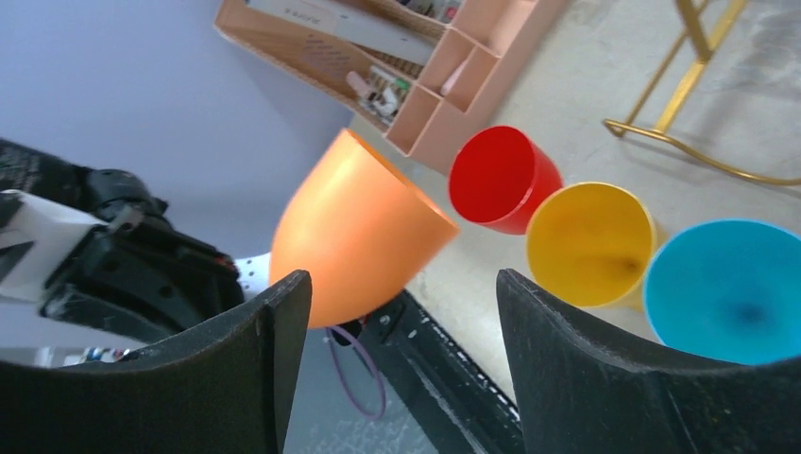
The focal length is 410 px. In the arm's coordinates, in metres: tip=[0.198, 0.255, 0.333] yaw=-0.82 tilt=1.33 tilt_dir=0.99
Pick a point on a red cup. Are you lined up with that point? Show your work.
Red cup: at (504, 177)
Spot straight below the gripper: (657, 334)
Gap right in the image ≈ -0.073 m
Gap up in the image ≈ 0.140 m
Image right, in the arm's axes = (cos(yaw), sin(yaw)) = (cos(-0.82), sin(-0.82)) = (0.682, -0.731)
Image up, in the arm's axes = (-sin(yaw), cos(yaw)) = (0.731, 0.682)
Move = gap right × image right + gap up × image up = -0.073 × (0.682, -0.731) + 0.140 × (0.731, 0.682) = (0.053, 0.149) m
Target = tip + move = (0.198, 0.255) + (0.053, 0.149) = (0.251, 0.404) m
Distance to move = √(0.053² + 0.149²) = 0.158 m
Lined up (within 0.02 m)? 0.158 ≥ 0.02, so no
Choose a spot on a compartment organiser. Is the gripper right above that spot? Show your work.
Compartment organiser: at (413, 118)
Spot straight below the gripper: (657, 334)
Gap right in the image ≈ -0.224 m
Gap up in the image ≈ 0.295 m
Image right, in the arm's axes = (cos(yaw), sin(yaw)) = (cos(-0.82), sin(-0.82)) = (0.682, -0.731)
Image up, in the arm's axes = (-sin(yaw), cos(yaw)) = (0.731, 0.682)
Move = gap right × image right + gap up × image up = -0.224 × (0.682, -0.731) + 0.295 × (0.731, 0.682) = (0.063, 0.365) m
Target = tip + move = (0.198, 0.255) + (0.063, 0.365) = (0.261, 0.620) m
Distance to move = √(0.063² + 0.365²) = 0.370 m
Lined up (within 0.02 m)? 0.370 ≥ 0.02, so no
